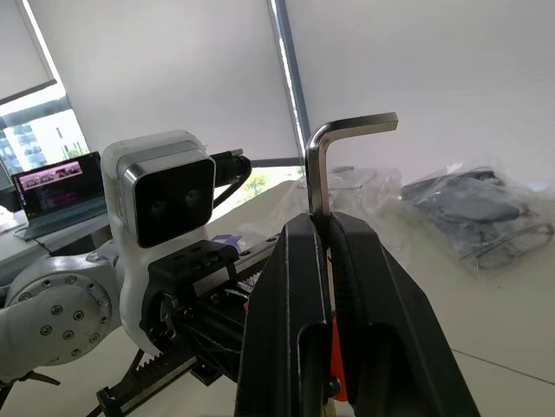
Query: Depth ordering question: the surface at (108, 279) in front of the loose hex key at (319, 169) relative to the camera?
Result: No
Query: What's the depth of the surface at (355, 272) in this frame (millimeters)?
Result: 68 millimeters
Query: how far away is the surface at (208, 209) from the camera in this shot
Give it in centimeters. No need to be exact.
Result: 17 centimeters
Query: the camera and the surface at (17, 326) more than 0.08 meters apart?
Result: Yes
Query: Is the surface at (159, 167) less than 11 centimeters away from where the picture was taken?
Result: No
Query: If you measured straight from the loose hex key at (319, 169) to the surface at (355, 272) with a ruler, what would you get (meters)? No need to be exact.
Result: 0.03 meters
